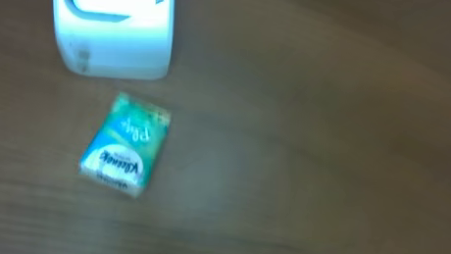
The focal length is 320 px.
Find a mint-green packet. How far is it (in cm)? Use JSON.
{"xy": [119, 157], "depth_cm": 26.8}
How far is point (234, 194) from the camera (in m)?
0.306
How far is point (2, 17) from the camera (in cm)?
28.2
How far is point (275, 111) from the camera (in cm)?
32.1
